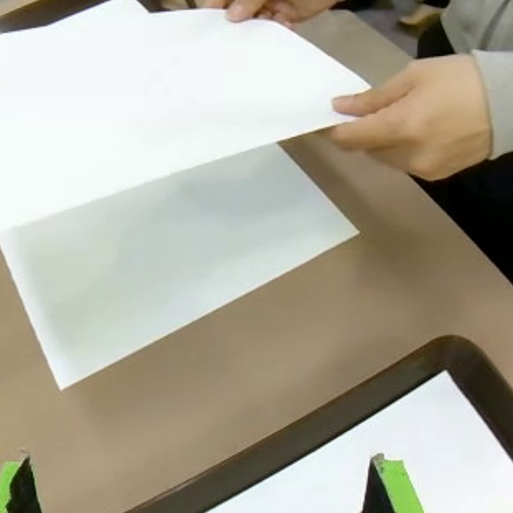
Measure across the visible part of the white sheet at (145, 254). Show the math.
Real size ≈ 29.1 cm
Edges: (28, 313), (304, 176)
Apparent size = √((304 − 28)² + (313 − 176)²) = 308 px
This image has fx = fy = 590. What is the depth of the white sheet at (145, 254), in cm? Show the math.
Distance = focal length × real size / apparent size = 590 × 29.1 / 308 = 55.7 cm
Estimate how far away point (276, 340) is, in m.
0.475
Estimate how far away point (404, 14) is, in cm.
212.0
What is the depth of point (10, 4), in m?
0.833
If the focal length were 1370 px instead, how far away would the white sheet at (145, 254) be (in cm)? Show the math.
Distance = focal length × real size / apparent size = 1370 × 29.1 / 308 = 129.4 cm
